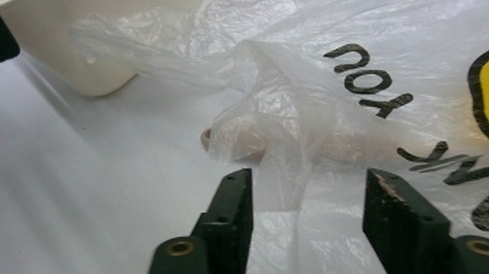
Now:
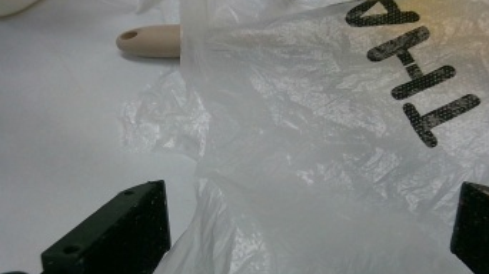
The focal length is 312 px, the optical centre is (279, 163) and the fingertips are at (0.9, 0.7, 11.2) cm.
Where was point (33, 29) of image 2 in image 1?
[128, 109]
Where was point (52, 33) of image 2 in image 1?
[142, 117]
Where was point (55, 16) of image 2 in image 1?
[144, 98]
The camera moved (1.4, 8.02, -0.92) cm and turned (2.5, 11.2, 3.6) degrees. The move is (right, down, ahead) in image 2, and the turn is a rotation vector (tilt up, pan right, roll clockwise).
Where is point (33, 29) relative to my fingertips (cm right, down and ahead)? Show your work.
Match in image 1: (128, 109)
Lens distortion: small
With the camera's turn undone = (128, 109) rotated by (-2.5, -11.2, -3.6) degrees = (42, 130)
Shift in y = 130 − 29 = 101 px
Pixels from centre = 130 − 163 = -33 px
Depth = (focal length × move down − pixels from centre × move ahead) / shift = (312 × 8.02 − (-33) × (-0.92)) / 101 = (2502.24 − 30.36) / 101 = 2471.88 / 101 = 24.5 cm
Right of the camera ≈ -19.6 cm
Down from the camera ≈ -10.7 cm
From the fingertips = (right, down, depth) − fingertips = (-19.6, -10.7, 24.5) − (0.9, 0.7, 11.2) = (-20.5, -11.4, 13.3) cm
Between the fingers? no
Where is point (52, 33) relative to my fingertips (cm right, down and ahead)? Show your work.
Match in image 1: (142, 117)
Lens distortion: small
With the camera's turn undone = (142, 117) rotated by (-2.5, -11.2, -3.6) degrees = (60, 138)
Shift in y = 138 − 33 = 105 px
Pixels from centre = 138 − 163 = -25 px
Depth = (focal length × move down − pixels from centre × move ahead) / shift = (312 × 8.02 − (-25) × (-0.92)) / 105 = (2502.24 − 23) / 105 = 2479.24 / 105 = 23.6 cm
Right of the camera ≈ -17.4 cm
Down from the camera ≈ -10.0 cm
From the fingertips = (right, down, depth) − fingertips = (-17.4, -10.0, 23.6) − (0.9, 0.7, 11.2) = (-18.3, -10.7, 12.4) cm
Between the fingers? no
